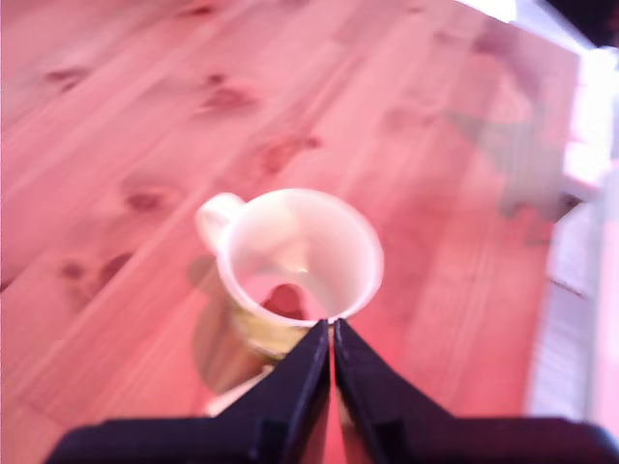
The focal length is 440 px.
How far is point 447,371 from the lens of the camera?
0.942ft

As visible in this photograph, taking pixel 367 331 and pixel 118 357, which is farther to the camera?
pixel 367 331

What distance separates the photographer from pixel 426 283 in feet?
1.056

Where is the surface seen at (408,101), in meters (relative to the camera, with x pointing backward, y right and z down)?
(-0.435, 0.096, -0.133)

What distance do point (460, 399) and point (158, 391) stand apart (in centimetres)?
18.5

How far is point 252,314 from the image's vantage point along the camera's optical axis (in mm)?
206

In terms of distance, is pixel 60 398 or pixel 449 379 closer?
pixel 60 398

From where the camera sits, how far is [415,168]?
386mm

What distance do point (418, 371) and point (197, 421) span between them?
0.826 ft

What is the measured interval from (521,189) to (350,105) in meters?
0.175

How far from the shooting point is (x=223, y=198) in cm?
24.9

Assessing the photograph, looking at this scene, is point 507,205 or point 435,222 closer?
point 435,222

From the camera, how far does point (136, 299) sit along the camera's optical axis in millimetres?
275

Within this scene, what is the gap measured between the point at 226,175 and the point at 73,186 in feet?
0.354

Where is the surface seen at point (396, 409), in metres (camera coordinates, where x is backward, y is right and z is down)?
(-0.078, 0.015, 0.031)

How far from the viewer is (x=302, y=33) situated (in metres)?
0.463

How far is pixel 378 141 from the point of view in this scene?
0.396 m
